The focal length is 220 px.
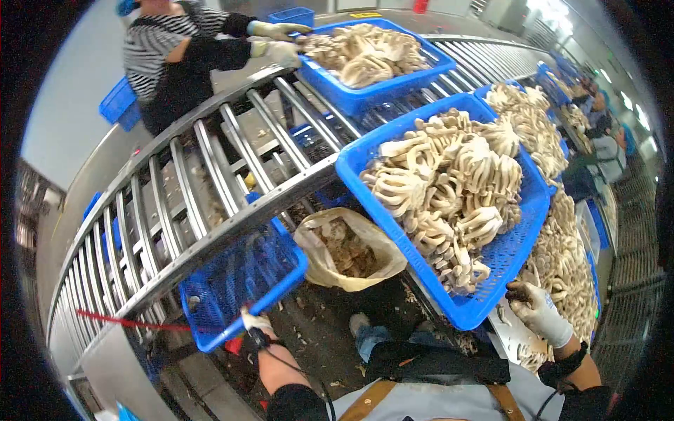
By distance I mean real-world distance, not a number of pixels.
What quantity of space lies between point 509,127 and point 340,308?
4.075 feet

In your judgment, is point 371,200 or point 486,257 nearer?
point 371,200

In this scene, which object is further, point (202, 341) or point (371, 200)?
point (202, 341)

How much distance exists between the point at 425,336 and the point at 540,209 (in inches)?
38.79

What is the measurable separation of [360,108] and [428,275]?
0.565m

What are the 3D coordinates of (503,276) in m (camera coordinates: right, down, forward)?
(0.387, 0.144, 0.404)

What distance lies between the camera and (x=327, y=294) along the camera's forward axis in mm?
1262

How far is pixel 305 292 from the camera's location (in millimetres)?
1252

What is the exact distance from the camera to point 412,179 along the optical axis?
1.467ft

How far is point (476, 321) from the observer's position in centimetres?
35.4

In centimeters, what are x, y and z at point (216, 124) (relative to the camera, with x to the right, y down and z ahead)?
(-72.7, -53.2, 99.1)

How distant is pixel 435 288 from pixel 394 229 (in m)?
0.141

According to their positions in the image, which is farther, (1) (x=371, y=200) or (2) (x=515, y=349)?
(2) (x=515, y=349)

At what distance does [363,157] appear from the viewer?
1.497ft

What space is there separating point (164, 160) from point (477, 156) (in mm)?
1162

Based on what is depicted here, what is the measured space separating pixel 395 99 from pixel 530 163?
1.840 ft

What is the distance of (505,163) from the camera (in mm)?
423

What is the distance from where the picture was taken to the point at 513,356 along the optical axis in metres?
0.483

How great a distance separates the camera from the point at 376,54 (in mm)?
558

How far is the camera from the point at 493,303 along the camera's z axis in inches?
14.75

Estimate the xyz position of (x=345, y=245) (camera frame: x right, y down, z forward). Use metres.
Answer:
(0.007, 0.124, 0.934)
